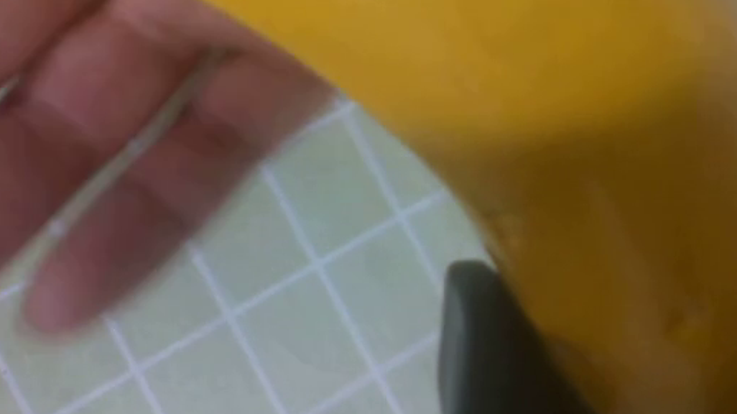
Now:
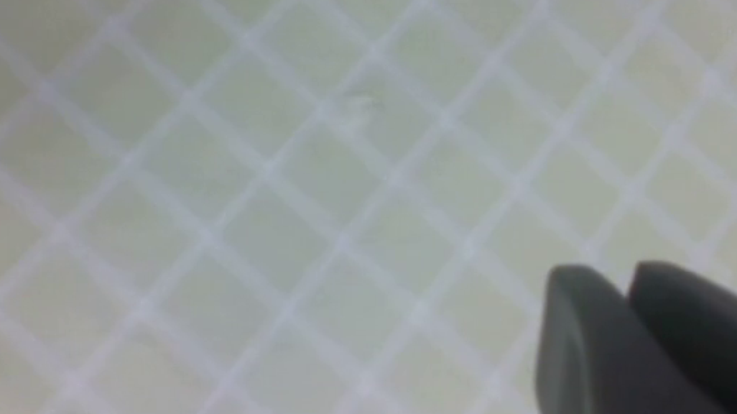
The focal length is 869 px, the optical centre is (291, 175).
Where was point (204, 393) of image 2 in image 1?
out of view
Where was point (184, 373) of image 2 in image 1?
out of view
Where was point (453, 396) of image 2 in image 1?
out of view
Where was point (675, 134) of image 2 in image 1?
out of view
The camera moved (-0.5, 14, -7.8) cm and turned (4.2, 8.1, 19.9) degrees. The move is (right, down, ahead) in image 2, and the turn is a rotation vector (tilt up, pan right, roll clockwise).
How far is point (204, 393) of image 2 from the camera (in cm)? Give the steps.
Match in image 1: out of view, so can't triangulate
Depth by eye ≈ 36.6 cm
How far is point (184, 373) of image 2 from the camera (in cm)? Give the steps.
Match in image 1: out of view, so can't triangulate
Depth by eye ≈ 36.6 cm
